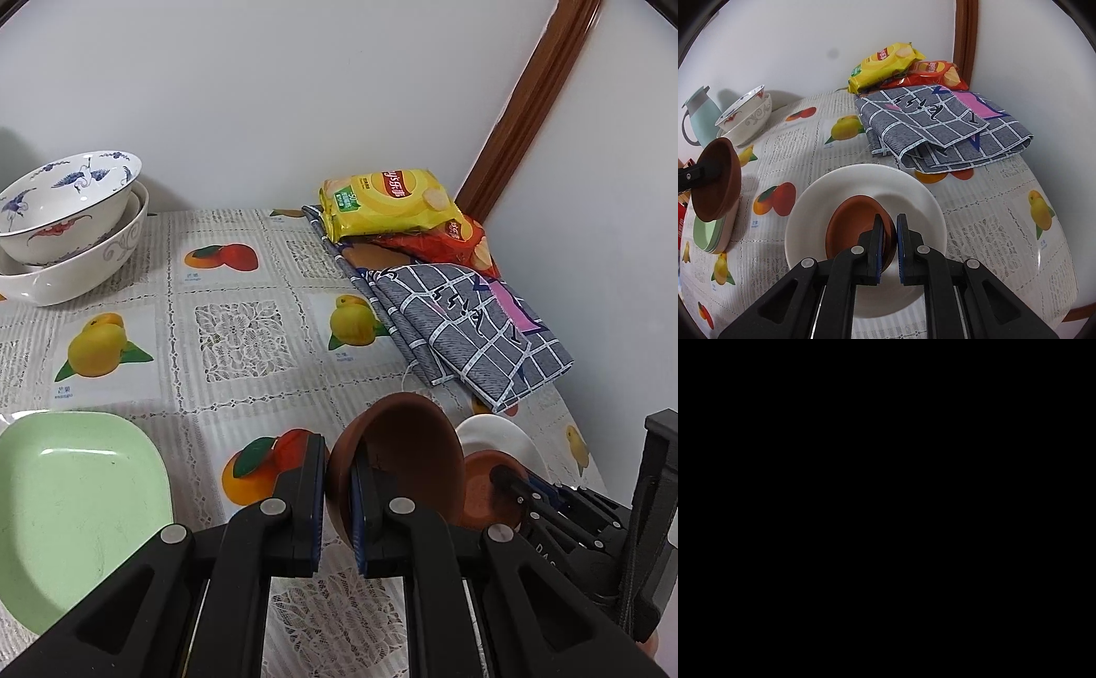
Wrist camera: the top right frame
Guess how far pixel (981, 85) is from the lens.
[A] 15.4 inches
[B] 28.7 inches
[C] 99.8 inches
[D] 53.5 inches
[A]
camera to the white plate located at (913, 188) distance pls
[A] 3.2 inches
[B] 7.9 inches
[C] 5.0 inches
[C]
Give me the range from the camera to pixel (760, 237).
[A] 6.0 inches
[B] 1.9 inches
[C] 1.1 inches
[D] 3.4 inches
[A]
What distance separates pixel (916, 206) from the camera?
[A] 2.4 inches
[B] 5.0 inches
[B]
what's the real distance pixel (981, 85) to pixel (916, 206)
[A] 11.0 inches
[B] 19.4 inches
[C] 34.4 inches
[B]
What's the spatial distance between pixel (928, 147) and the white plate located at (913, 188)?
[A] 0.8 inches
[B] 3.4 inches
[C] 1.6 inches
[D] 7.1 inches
[B]
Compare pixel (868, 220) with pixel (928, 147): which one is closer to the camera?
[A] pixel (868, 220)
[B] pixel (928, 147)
[A]
